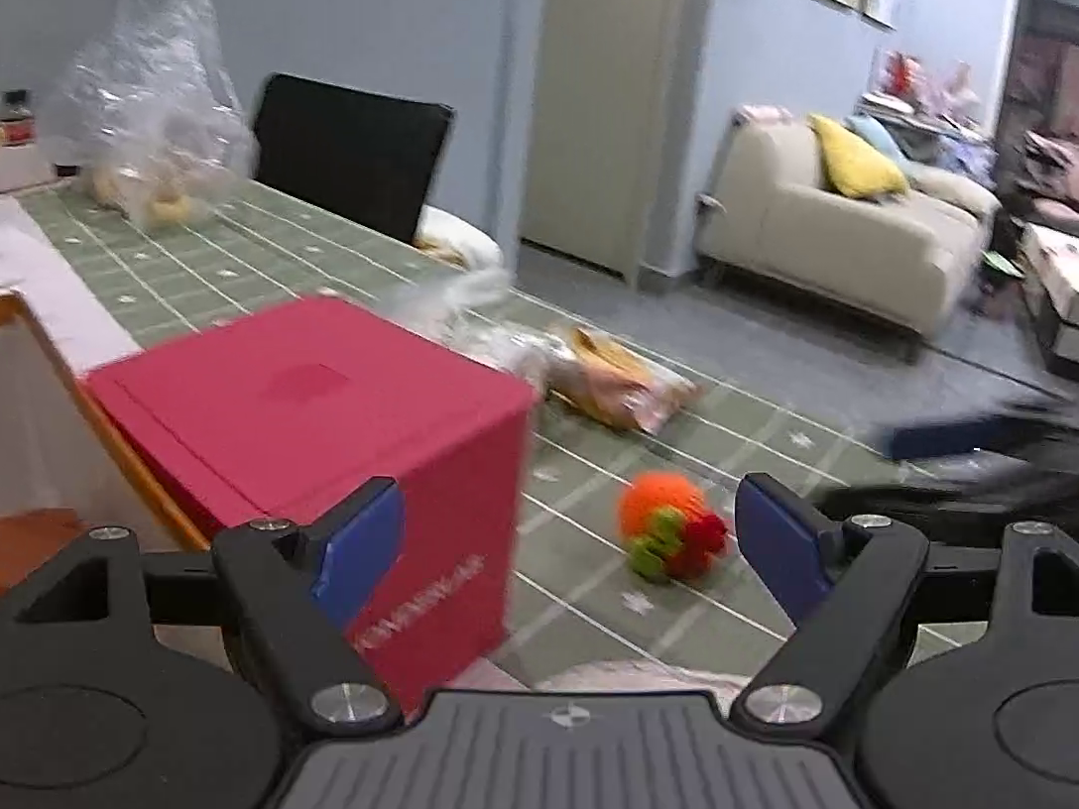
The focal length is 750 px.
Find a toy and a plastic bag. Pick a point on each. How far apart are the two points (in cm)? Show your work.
Toy: pixel (672, 533), depth ≈ 31.6 cm
Plastic bag: pixel (149, 117), depth ≈ 64.9 cm
Difference in the image plane ≈ 56.1 cm
Depth difference = 64.9 - 31.6 = 33.3 cm
Straight-line distance = √(difference in the image plane² + depth difference²) = √(56.1² + 33.3²) = 65.2 cm
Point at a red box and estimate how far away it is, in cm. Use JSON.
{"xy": [270, 412], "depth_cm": 20.4}
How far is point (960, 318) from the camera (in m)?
2.924
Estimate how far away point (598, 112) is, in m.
2.740
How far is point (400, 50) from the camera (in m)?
1.339
